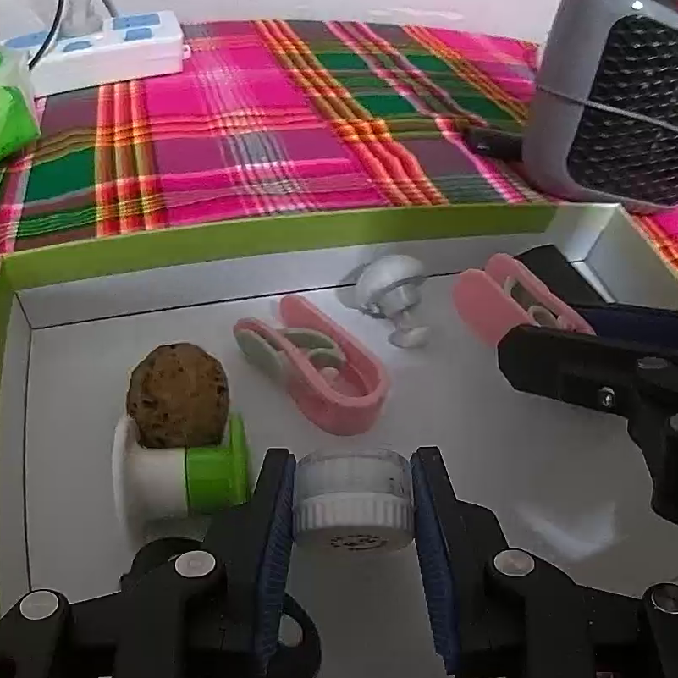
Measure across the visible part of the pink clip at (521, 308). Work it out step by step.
Physical size ≈ 2.6 cm
Endpoints: (489, 345), (543, 284)
Apparent size = √((543 − 489)² + (345 − 284)²) = 81 px
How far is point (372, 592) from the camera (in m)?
0.125
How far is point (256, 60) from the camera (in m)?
0.328
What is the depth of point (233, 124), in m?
0.261
